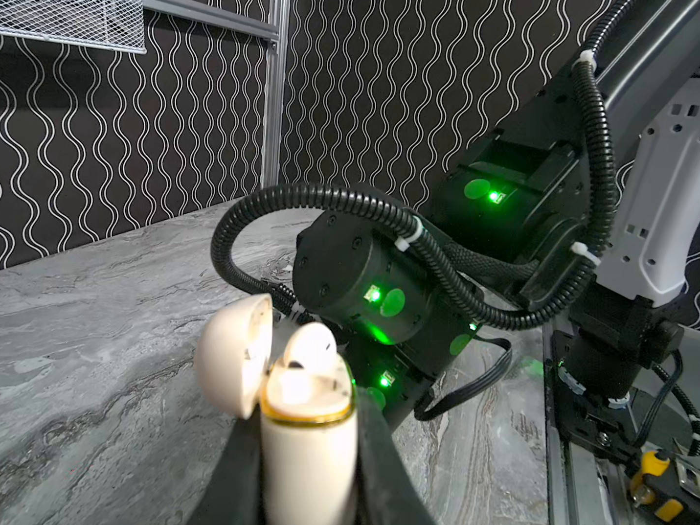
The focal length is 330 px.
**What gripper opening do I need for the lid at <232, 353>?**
~18 mm

